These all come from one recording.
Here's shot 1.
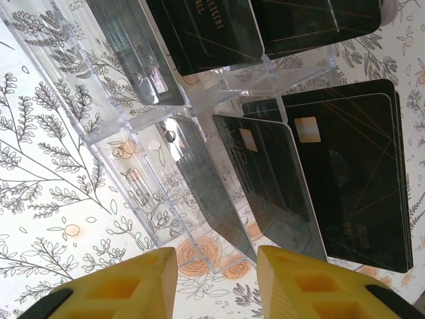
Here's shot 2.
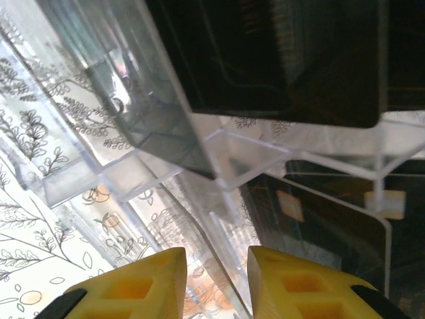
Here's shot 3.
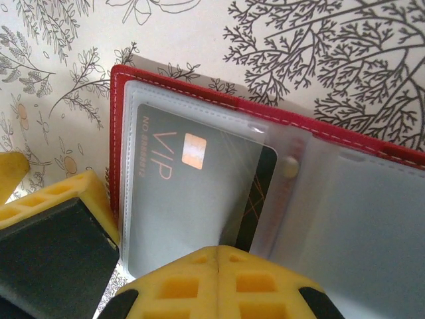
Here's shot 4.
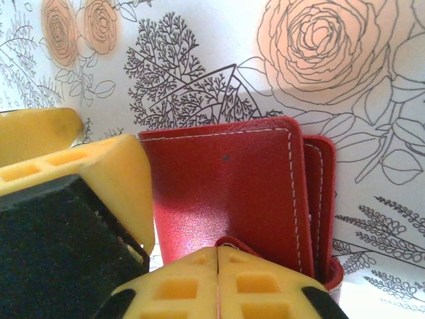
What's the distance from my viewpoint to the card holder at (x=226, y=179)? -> 8.7 cm.
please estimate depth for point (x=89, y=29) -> 13.1 cm.
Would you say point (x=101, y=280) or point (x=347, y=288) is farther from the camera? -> Point (x=347, y=288).
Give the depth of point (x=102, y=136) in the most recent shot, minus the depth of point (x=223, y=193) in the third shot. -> 5.9 cm.
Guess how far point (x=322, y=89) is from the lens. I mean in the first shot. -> 8.9 cm.
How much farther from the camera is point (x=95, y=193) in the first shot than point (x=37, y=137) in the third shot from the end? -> 6.5 cm.
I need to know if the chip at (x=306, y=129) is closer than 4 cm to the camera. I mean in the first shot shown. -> Nope.
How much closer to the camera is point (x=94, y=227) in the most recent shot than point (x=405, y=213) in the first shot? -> 3.7 cm.
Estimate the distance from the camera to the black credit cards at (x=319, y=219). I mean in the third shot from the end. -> 7.7 cm.
